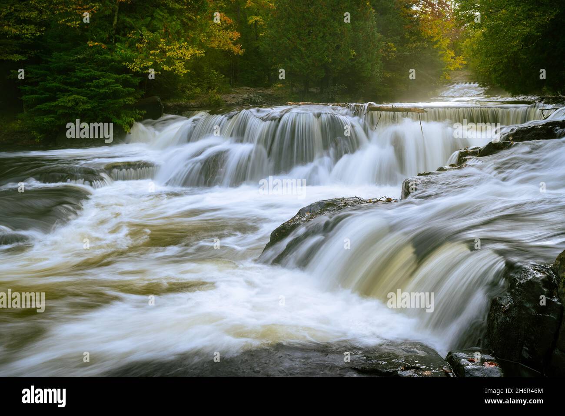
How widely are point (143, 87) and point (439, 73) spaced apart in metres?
17.3

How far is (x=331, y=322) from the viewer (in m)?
4.39

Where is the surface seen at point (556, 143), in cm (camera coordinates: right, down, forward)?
(475, -111, 799)

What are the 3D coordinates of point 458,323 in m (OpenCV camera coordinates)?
(1.46, 0.96, 3.82)

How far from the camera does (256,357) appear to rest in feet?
12.1

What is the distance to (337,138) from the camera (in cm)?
1295

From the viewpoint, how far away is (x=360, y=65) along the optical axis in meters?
21.3

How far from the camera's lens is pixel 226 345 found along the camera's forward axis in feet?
12.9

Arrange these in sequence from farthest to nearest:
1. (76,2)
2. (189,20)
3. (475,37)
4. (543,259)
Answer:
(475,37) → (189,20) → (76,2) → (543,259)

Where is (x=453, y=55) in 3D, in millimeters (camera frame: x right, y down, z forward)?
(11436, -10190, 30672)

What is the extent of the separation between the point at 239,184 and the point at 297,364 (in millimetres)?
8827

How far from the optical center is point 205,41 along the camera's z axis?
20109mm

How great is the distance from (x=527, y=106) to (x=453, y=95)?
59.5ft

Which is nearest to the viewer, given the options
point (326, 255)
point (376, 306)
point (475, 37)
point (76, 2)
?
point (376, 306)

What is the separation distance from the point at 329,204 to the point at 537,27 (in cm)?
1021

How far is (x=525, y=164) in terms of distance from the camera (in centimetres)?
746

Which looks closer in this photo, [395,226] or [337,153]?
[395,226]

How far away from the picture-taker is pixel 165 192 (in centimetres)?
1140

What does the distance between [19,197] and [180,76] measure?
11623 millimetres

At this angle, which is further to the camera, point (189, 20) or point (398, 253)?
point (189, 20)

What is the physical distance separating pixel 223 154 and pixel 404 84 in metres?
16.6

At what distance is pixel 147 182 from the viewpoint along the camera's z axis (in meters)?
12.2

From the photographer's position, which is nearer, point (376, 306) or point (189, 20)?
point (376, 306)
